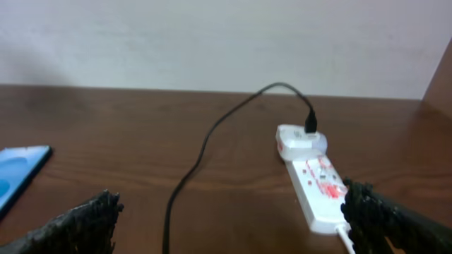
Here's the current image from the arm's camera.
How much farther forward along the approach axis is the phone than the fingertips?
22.1cm
does the tool need to go right to center on the phone
True or false?
false
